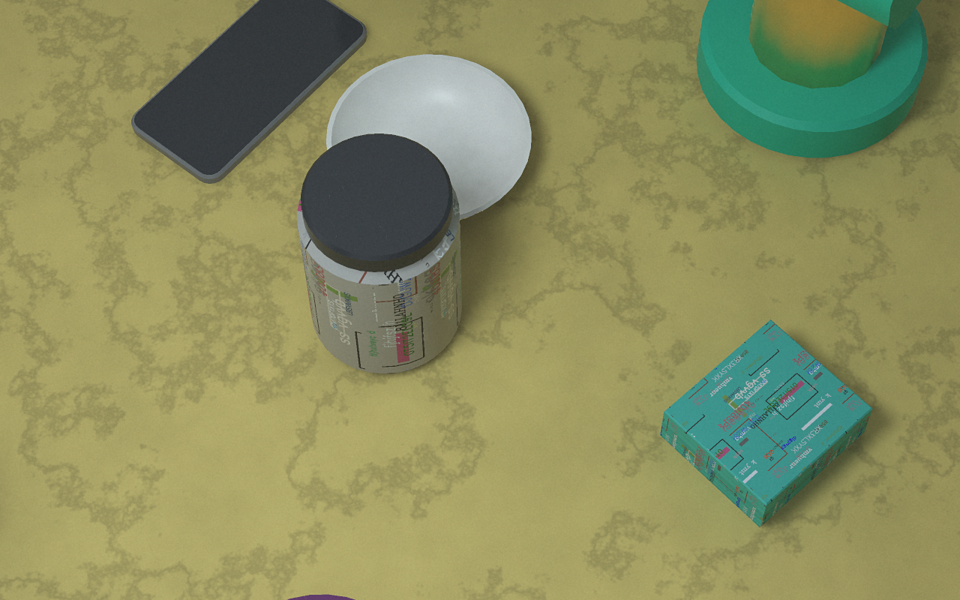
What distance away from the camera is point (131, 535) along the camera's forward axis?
1.08 meters

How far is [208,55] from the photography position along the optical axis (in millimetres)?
1228

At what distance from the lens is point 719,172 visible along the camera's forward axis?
1193mm

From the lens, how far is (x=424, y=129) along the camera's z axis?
47.44 inches

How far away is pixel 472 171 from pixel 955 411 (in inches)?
12.29

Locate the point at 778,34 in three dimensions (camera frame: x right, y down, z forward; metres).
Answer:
(0.173, -0.154, 1.157)

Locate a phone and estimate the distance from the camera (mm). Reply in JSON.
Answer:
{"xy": [247, 84], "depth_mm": 1217}

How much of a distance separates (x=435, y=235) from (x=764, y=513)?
0.756 feet

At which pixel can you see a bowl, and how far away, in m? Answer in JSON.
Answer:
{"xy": [443, 121], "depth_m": 1.208}

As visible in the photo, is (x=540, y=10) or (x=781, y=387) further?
(x=540, y=10)

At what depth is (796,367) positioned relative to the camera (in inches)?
43.03

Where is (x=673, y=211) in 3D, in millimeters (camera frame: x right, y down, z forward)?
(114, -52, 1180)

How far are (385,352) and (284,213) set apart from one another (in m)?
0.13

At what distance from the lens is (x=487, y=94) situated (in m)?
1.20

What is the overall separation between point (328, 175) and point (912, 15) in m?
0.39

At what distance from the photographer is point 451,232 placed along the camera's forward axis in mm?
1048

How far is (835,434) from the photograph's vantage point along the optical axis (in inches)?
42.23

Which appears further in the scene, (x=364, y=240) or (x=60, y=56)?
(x=60, y=56)

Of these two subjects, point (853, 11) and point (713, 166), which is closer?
point (853, 11)
